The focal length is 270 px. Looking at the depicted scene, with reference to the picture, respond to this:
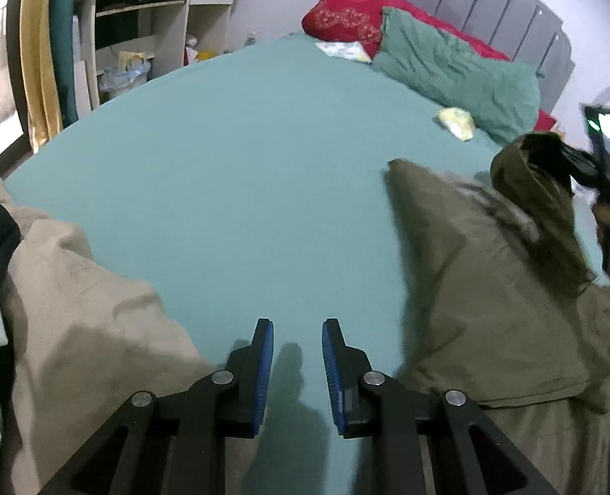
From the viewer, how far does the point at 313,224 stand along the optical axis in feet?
0.696

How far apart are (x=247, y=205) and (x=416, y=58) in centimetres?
84.9

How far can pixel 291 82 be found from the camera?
1.391ft

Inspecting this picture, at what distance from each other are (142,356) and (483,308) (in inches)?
7.62

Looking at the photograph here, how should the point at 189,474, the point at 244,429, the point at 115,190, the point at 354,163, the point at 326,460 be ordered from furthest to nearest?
the point at 354,163
the point at 115,190
the point at 326,460
the point at 244,429
the point at 189,474

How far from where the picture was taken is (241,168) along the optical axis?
0.233m

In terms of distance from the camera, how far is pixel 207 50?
1135 mm

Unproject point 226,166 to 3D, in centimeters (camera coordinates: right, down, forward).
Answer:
(-7.1, -7.4, 23.0)

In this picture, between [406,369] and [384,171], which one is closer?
[406,369]

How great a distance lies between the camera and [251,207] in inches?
8.13

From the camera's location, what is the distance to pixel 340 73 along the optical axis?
56.0 cm

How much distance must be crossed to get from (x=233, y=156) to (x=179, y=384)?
0.678 ft

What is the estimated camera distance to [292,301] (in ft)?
0.546

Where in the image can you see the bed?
[235,144]

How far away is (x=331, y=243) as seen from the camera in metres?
0.204

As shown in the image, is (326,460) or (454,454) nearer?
(454,454)

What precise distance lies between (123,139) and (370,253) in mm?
277

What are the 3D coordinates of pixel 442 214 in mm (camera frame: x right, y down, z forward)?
(115, -28, 205)

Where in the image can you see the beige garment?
(94,319)
